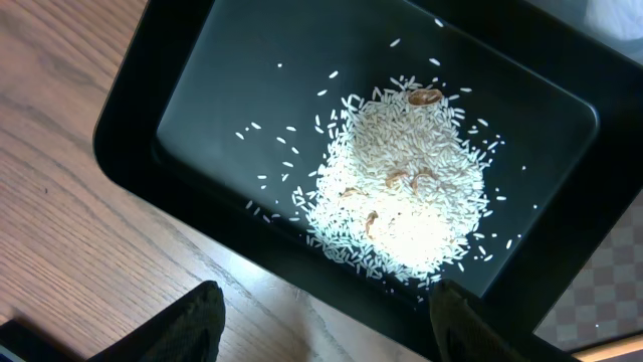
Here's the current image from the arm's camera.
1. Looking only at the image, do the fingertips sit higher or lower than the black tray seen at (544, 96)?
Lower.
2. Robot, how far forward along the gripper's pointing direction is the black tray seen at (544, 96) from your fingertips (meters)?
About 0.130 m.
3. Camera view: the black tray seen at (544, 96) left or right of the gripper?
Right.
